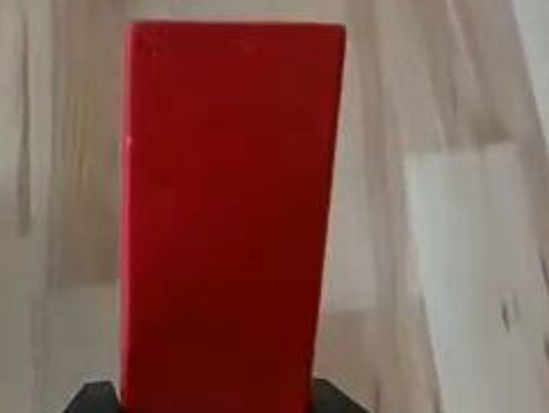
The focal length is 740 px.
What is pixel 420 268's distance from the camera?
0.802ft

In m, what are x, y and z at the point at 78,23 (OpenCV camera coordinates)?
(-0.078, -0.072, 0.291)

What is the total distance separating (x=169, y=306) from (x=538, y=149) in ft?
0.64

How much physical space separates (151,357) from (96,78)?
0.21 meters

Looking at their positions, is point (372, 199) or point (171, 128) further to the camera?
point (372, 199)

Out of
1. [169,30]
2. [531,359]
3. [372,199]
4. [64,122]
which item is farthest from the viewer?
[64,122]

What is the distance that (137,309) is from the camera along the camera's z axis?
8.8cm

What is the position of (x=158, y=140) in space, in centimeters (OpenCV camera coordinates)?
(-1.4, -0.8, 8.5)

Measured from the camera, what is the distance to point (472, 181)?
254 mm

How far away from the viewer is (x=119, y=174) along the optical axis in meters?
0.27

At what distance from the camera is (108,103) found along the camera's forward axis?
277 millimetres

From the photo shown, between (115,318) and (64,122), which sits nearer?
(115,318)

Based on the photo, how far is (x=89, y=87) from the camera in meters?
0.28

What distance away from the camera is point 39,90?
11.10 inches

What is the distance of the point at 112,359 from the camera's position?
241 millimetres

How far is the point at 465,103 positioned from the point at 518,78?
1.8 centimetres

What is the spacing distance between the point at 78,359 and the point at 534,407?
0.14 meters

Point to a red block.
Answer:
(228,288)
